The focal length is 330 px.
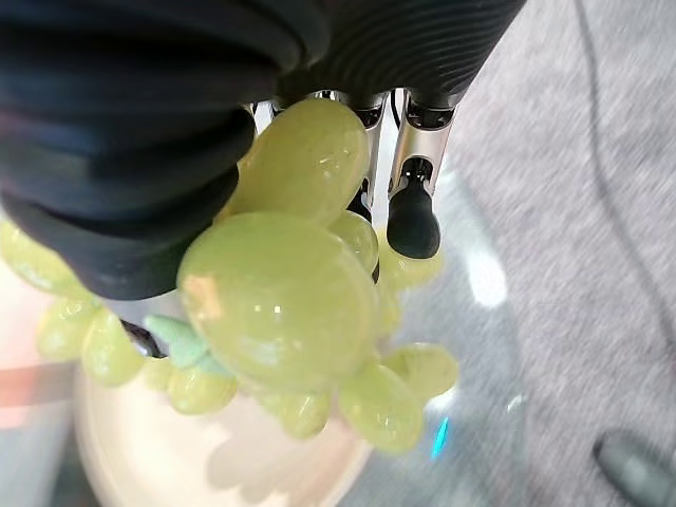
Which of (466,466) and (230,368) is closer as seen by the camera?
(230,368)

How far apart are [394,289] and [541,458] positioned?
1.669 feet

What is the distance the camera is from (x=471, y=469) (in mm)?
494

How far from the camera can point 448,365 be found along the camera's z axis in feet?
0.330

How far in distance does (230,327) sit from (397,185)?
0.101 meters

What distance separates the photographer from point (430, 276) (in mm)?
132

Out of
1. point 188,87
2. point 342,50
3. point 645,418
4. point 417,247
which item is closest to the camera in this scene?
point 188,87

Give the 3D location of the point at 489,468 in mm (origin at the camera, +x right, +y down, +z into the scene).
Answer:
(242, 283, 485)

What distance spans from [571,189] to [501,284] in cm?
18.2

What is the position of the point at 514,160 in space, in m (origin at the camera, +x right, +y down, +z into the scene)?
(0.327, -0.188, 0.567)

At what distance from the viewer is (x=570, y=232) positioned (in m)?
0.515

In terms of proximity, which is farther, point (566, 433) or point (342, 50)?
point (566, 433)

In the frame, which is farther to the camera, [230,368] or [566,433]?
[566,433]

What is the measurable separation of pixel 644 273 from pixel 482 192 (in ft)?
0.817

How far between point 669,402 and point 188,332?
622 millimetres

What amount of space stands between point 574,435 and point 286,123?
577 millimetres

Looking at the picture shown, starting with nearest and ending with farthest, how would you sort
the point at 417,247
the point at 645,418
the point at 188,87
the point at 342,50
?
the point at 188,87 < the point at 342,50 < the point at 417,247 < the point at 645,418

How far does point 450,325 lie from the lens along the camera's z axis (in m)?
0.555

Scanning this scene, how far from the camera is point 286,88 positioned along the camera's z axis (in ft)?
0.308

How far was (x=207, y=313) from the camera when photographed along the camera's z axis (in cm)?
6.0

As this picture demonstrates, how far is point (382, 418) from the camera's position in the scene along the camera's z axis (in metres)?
0.077

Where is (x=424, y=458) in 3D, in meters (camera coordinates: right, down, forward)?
(0.158, 0.288, 0.518)

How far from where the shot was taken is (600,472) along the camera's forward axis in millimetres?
440
